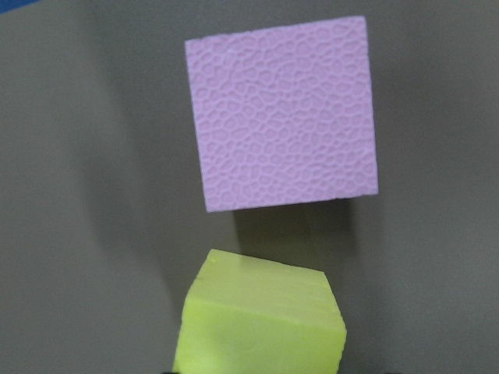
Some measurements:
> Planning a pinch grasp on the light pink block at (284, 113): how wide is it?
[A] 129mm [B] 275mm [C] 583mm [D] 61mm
D
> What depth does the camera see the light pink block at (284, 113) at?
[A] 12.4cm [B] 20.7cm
A
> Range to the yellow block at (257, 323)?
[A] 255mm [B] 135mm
B
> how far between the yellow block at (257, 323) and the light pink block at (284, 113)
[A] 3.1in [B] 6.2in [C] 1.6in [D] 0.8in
A
